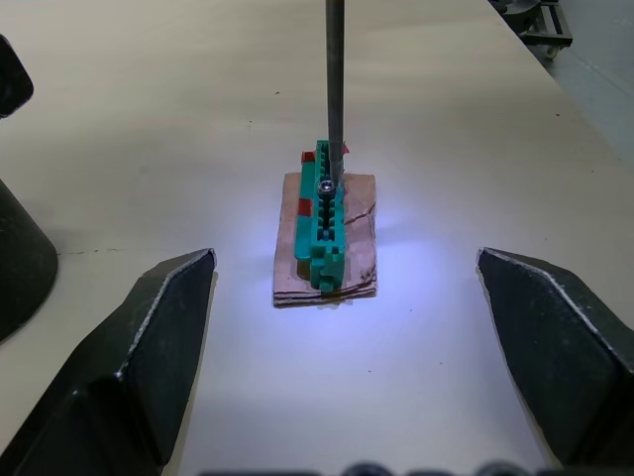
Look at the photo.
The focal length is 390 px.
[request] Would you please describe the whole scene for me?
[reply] A green plastic part with red marks rests on a pinkish-brown pad on a pale tabletop, with a thin metal rod reaching down to it from above. Two dark gripper fingers come in from the lower left and lower right, and a bright patch of light falls on the table. A dark rounded object is partly visible at the left edge.
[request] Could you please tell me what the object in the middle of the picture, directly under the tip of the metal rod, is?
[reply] A green plastic connector-like part
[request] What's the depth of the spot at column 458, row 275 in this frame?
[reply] It's 105 mm away.
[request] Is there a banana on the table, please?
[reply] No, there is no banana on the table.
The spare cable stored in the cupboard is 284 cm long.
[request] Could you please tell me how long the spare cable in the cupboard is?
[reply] 284 cm
